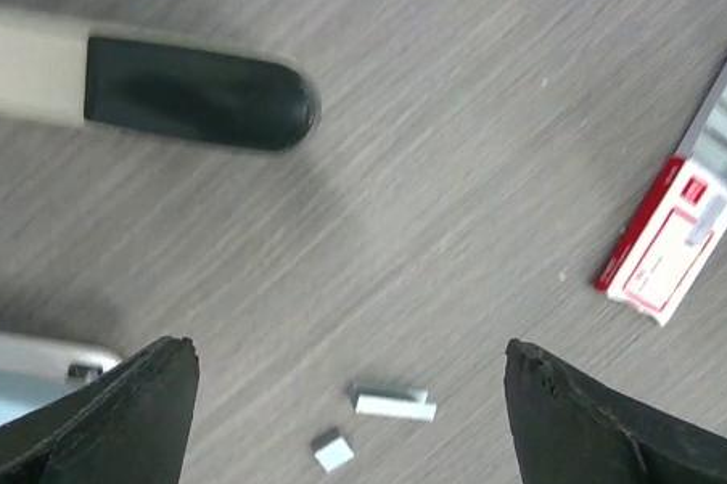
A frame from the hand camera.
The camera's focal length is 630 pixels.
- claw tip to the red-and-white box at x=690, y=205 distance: 20 centimeters
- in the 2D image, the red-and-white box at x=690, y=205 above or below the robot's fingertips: above
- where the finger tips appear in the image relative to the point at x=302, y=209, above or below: below
